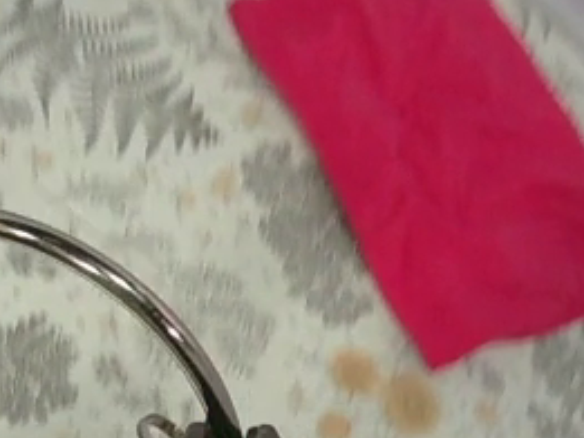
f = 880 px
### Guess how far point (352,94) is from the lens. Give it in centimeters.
59.8cm

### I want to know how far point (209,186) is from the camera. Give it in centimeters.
55.2cm

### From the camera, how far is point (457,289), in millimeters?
565mm

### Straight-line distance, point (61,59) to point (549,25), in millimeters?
392mm

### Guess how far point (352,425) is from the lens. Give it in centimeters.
51.6cm

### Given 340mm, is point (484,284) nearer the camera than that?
Nope

